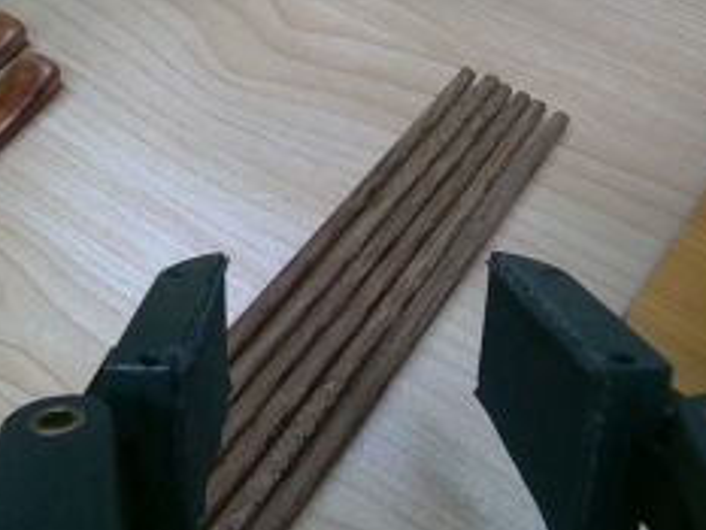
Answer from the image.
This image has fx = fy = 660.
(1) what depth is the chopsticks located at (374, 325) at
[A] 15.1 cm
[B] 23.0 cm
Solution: A
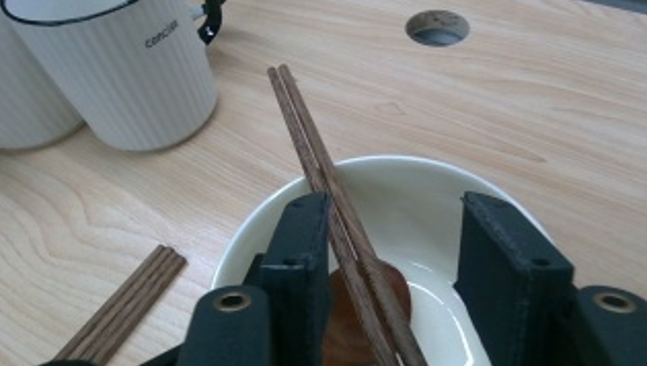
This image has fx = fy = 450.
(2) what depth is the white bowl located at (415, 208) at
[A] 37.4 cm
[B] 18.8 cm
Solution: B
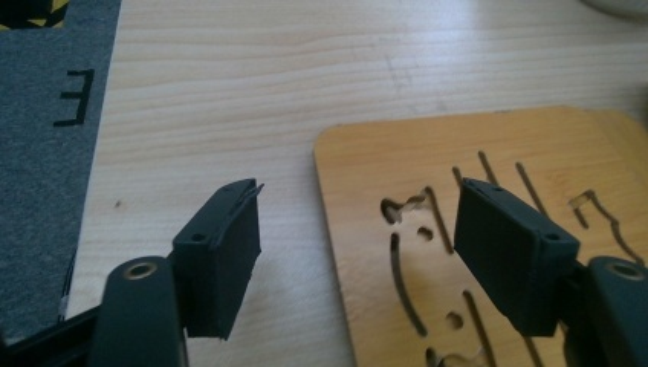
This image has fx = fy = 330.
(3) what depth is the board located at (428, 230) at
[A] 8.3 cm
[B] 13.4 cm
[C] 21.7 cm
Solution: B
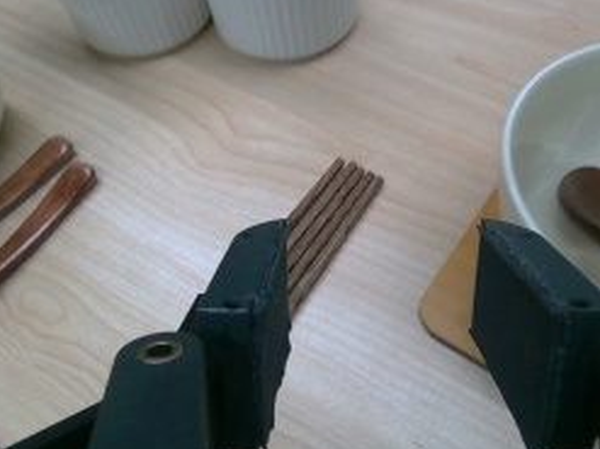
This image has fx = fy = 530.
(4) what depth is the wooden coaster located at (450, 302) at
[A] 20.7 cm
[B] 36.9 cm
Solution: A
